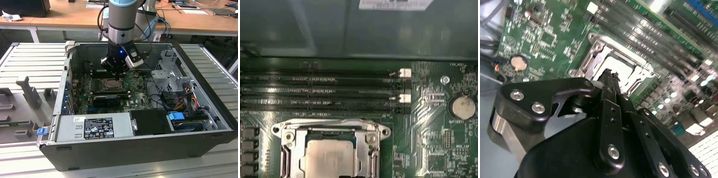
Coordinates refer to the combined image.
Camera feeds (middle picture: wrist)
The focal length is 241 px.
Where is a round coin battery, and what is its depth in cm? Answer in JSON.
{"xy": [462, 107], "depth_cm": 20.2}
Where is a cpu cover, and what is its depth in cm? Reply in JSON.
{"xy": [373, 149], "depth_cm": 20.1}
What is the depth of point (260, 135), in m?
0.206
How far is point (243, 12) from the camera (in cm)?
12.0
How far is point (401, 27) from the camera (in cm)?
13.3
